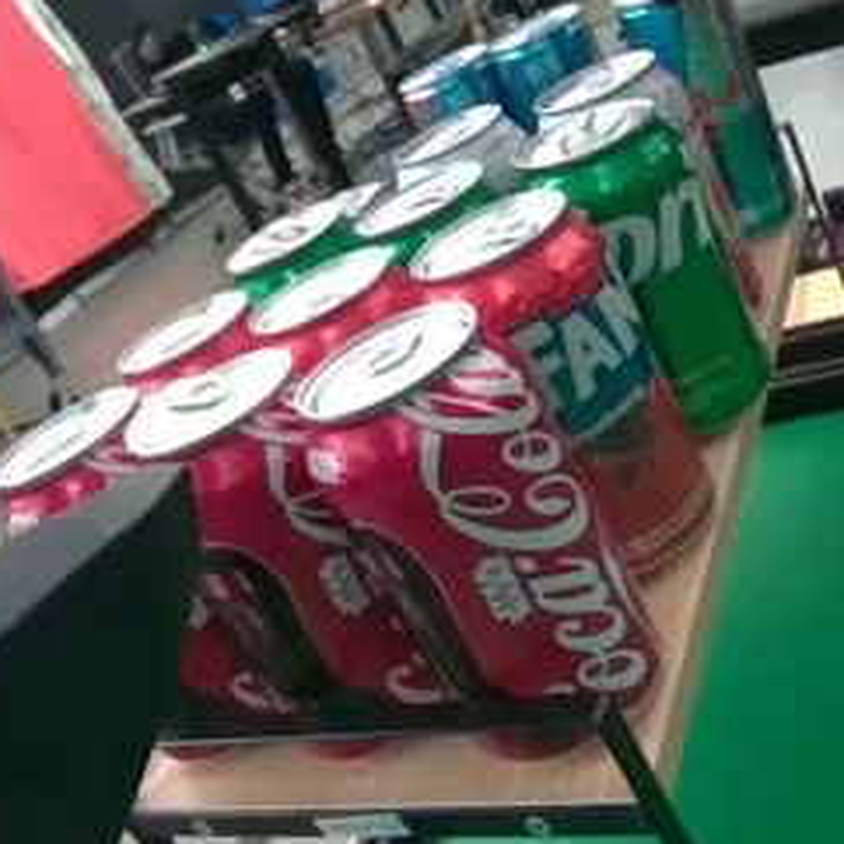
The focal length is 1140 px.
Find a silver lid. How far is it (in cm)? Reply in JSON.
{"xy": [400, 355], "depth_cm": 29.6}
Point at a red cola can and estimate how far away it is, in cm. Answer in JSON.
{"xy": [516, 260], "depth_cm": 33.5}
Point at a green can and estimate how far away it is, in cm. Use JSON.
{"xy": [604, 152], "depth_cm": 38.5}
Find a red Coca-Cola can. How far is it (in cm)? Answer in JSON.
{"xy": [446, 467], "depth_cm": 27.8}
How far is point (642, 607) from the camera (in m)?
0.324
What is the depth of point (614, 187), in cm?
38.5
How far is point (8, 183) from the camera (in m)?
5.134
